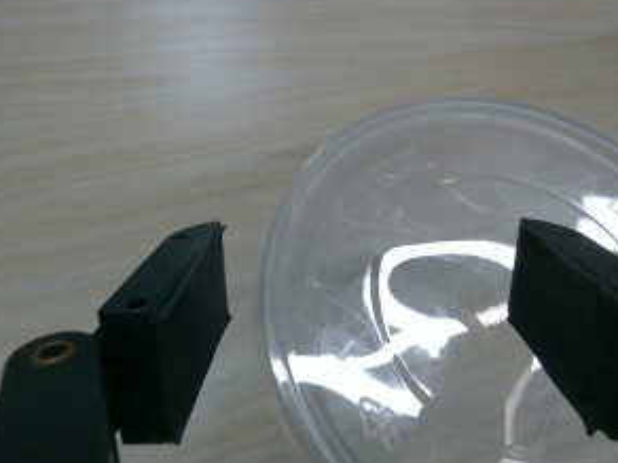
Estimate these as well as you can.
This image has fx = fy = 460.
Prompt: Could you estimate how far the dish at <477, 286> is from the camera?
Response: 0.177 metres

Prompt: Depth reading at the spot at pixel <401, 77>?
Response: 0.234 metres

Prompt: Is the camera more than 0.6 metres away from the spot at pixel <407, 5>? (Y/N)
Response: N

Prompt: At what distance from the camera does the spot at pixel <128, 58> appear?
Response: 0.226 metres

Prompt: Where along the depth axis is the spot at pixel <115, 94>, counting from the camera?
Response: 0.214 metres

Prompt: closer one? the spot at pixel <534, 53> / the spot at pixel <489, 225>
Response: The spot at pixel <489, 225>

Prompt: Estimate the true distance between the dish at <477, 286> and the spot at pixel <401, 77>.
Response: 0.118 metres

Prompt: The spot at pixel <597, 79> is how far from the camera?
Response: 0.245 metres

